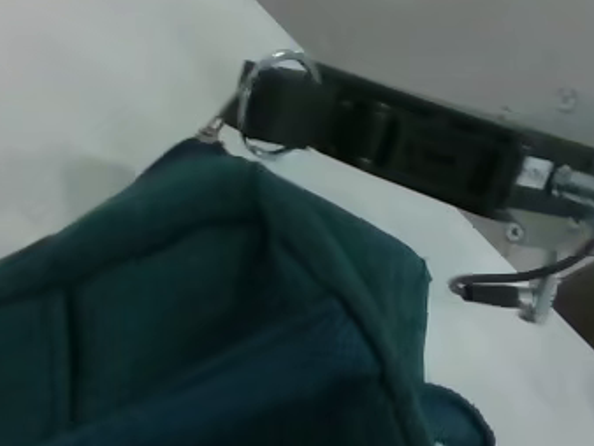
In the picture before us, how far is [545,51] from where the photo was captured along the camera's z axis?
1.55 meters

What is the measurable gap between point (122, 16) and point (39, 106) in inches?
4.94

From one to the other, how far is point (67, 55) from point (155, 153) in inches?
2.69

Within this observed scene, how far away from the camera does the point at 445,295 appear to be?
2.281 feet

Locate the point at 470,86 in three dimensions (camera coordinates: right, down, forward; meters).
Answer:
(0.250, -0.197, 1.592)

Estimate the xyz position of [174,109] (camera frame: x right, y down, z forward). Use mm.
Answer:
(-69, -64, 605)

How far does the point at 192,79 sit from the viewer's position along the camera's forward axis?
0.64 metres

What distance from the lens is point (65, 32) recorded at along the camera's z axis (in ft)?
1.88

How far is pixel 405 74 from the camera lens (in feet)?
5.25

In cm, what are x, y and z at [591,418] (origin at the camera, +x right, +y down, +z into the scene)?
(20.0, 13.4, 74.0)

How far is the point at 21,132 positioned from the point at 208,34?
0.711 feet

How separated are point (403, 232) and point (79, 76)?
25.3 cm

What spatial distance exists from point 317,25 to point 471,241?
875 mm

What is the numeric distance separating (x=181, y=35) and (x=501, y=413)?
0.30 metres

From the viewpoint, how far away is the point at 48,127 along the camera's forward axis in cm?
51.4

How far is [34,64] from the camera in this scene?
53.7cm

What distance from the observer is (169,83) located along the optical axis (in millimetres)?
618

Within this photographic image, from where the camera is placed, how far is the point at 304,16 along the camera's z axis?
62.65 inches
